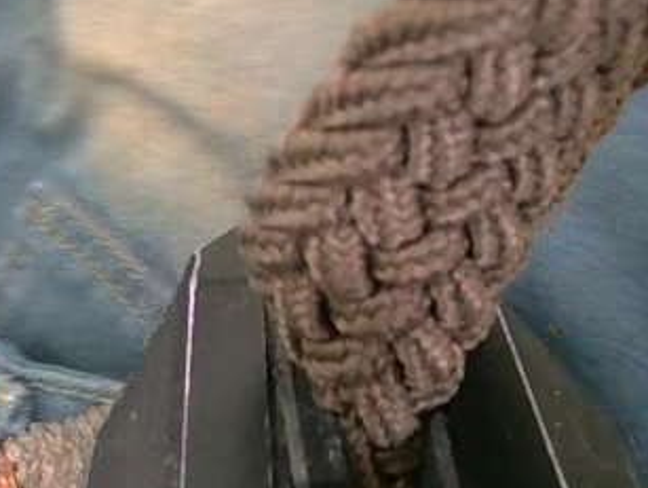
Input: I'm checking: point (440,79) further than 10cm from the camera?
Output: nope
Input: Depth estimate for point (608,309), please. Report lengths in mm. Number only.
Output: 113
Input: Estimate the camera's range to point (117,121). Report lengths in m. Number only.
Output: 0.162
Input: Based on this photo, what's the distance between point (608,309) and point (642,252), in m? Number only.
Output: 0.009
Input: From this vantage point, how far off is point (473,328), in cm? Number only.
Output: 6.5
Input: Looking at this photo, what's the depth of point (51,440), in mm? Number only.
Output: 115
